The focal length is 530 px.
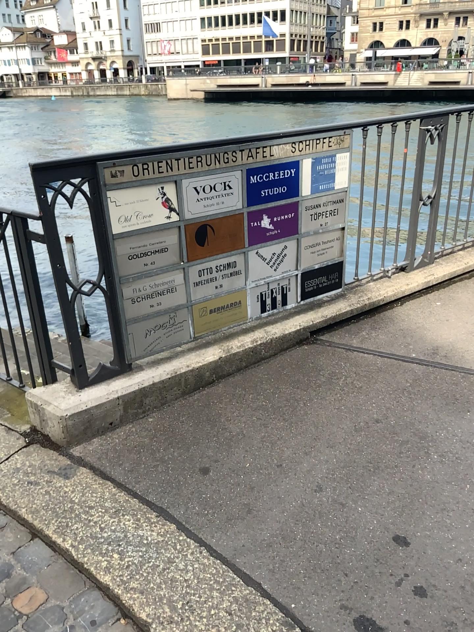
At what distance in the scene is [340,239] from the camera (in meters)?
3.03

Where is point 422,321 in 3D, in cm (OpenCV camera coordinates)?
(111, 7, 316)

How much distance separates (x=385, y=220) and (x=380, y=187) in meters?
0.21

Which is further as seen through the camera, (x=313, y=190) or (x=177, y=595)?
(x=313, y=190)

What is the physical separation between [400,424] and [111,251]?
1.46 m

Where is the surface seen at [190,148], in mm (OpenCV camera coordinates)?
(-202, -710, 2326)

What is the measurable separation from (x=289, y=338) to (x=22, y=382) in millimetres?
1428

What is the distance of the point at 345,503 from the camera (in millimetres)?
1932

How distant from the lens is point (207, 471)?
7.02 feet

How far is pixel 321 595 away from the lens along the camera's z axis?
1609 mm

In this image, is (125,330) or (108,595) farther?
(125,330)

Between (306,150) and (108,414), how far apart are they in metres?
1.61

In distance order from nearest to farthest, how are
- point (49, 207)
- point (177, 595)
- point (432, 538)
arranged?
point (177, 595)
point (432, 538)
point (49, 207)

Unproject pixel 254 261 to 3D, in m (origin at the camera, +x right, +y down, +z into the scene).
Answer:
(0.09, -0.24, 2.71)

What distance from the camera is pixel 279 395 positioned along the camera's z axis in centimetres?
260

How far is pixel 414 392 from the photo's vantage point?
8.22 feet

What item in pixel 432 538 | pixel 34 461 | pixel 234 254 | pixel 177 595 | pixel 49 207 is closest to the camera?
pixel 177 595

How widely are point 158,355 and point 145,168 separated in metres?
0.89

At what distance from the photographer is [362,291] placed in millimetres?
3271

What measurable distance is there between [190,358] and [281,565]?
3.88 feet

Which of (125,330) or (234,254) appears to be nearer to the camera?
(125,330)

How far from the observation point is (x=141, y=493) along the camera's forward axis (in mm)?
2055

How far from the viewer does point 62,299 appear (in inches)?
86.1
